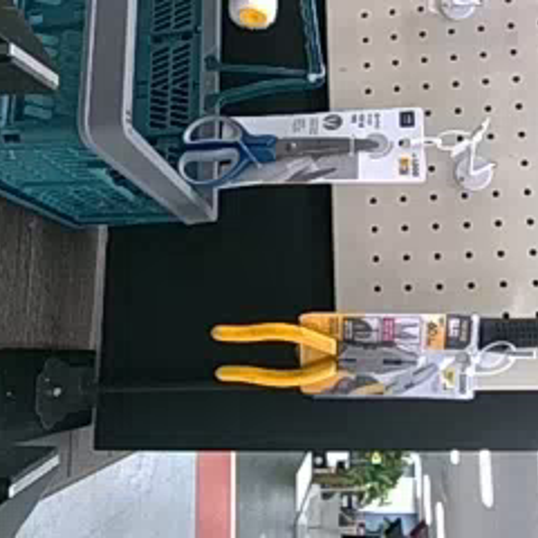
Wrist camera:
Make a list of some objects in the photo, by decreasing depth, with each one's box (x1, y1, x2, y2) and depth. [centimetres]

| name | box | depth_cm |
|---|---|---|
| white pegboard hook | [408, 117, 495, 191] | 46.5 |
| blue scissors | [177, 117, 379, 186] | 41.2 |
| white pegboard hook | [471, 341, 536, 377] | 38.0 |

